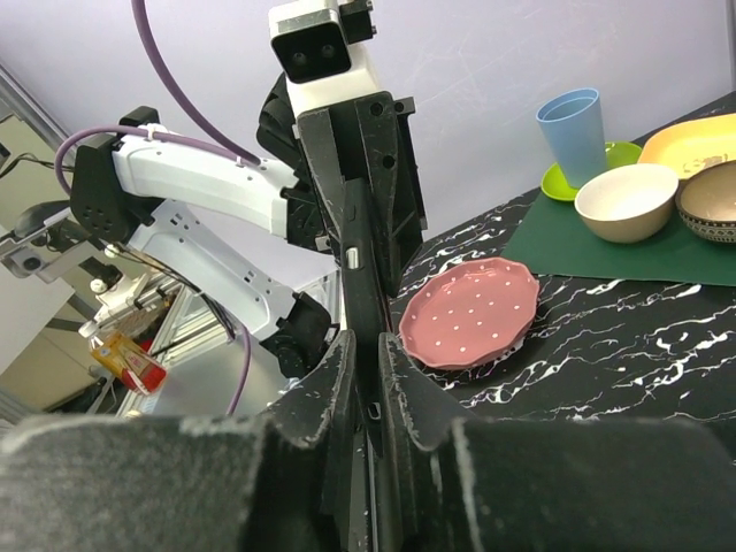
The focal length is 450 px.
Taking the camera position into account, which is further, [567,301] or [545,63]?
[545,63]

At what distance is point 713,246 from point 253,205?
1.656ft

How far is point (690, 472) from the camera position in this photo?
0.032m

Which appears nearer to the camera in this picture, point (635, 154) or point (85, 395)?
point (635, 154)

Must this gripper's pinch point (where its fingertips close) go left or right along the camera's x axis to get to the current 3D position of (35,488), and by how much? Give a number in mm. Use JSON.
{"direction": "left", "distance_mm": 22}

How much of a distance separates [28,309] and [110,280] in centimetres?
132.3

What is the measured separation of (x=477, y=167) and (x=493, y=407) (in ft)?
1.518

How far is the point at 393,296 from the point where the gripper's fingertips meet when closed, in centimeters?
9.2

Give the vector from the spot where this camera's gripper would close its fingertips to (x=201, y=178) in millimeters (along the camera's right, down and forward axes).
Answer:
(-157, -115, 269)

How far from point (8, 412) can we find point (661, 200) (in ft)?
8.370

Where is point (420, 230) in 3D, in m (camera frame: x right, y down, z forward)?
(0.032, -0.034, 0.301)

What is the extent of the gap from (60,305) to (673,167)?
2860 mm

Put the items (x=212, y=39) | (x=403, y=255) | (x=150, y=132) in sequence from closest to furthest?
1. (x=403, y=255)
2. (x=150, y=132)
3. (x=212, y=39)

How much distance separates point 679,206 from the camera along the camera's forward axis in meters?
0.497

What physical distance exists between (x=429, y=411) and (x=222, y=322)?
2.938ft

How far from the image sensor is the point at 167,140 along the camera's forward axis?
1.418 ft

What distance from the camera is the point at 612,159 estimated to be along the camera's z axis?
2.297 feet

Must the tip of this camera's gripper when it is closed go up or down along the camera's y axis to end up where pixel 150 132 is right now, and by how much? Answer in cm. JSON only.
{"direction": "up", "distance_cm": 16.3}

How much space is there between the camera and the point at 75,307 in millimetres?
2675

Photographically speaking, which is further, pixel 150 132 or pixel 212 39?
pixel 212 39

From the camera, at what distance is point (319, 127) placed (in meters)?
0.271

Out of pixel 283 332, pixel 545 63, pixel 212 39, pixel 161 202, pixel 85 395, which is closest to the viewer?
pixel 161 202

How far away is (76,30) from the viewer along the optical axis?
65.3 cm

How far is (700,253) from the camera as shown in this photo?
506 millimetres

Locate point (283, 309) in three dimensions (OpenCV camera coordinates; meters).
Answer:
(-0.110, 0.036, 0.556)

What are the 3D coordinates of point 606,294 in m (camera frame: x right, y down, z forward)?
(0.279, 0.017, 0.533)

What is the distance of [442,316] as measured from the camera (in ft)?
2.097
